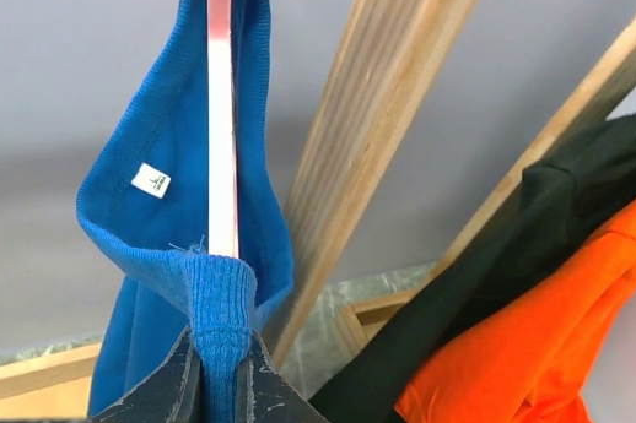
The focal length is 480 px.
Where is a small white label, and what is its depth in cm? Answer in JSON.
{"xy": [152, 180], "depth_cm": 20.4}
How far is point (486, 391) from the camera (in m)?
0.297
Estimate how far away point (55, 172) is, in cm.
40.7
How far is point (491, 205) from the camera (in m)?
0.490
